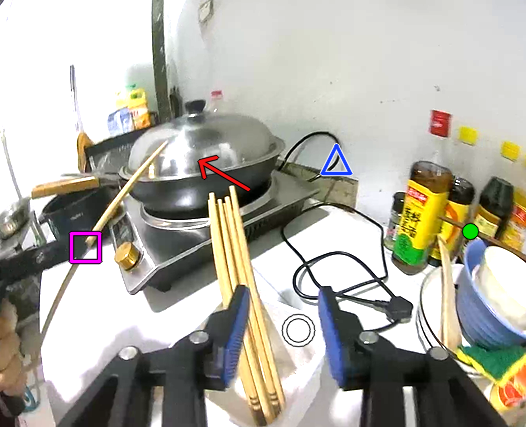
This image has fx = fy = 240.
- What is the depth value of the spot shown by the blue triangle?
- 527 mm.
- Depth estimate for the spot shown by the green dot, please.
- 237 mm.
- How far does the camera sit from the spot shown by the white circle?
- 186 mm.
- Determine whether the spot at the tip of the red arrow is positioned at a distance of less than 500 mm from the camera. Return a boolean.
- True
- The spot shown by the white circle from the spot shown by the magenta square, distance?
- 183 mm.
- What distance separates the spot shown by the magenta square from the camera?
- 139 mm.
